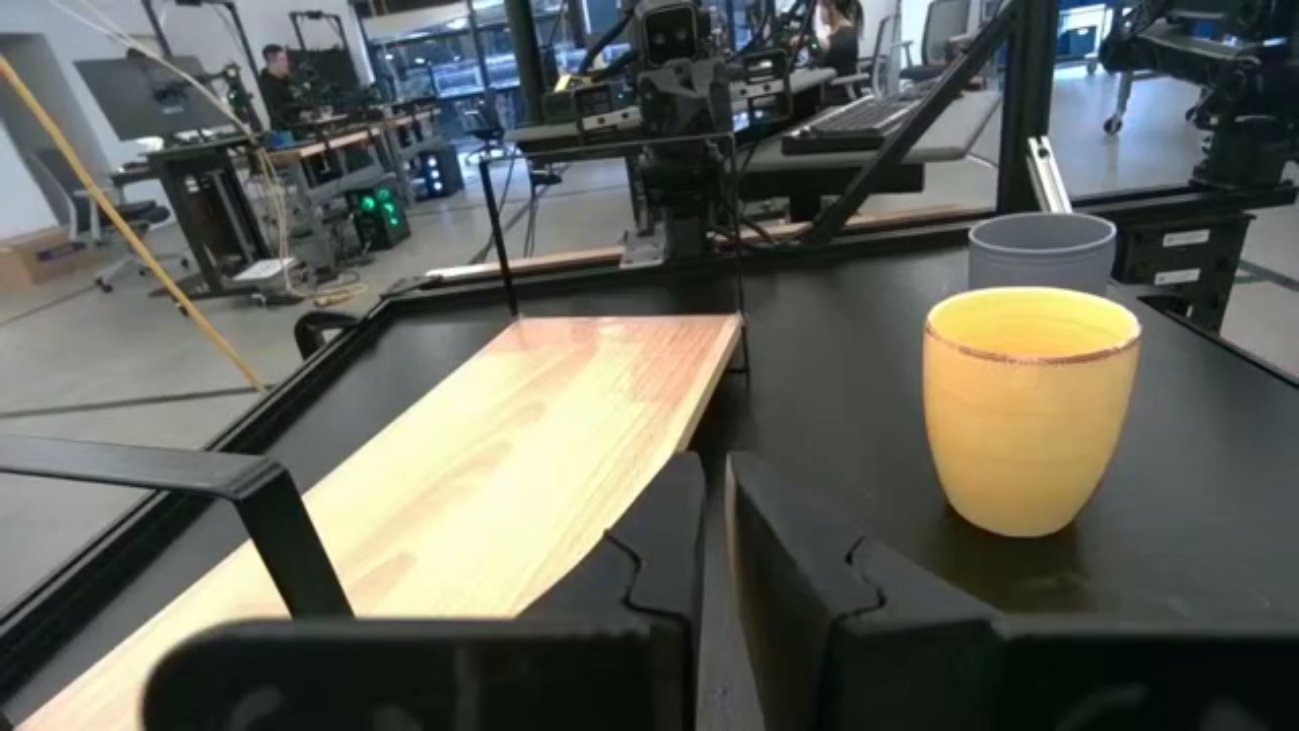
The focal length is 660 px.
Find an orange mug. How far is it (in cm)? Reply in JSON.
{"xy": [1030, 407], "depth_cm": 27.8}
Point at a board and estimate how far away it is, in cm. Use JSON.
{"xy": [488, 468], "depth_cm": 37.5}
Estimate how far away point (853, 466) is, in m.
0.402
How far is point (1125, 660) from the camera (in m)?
0.036
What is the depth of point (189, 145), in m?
3.942
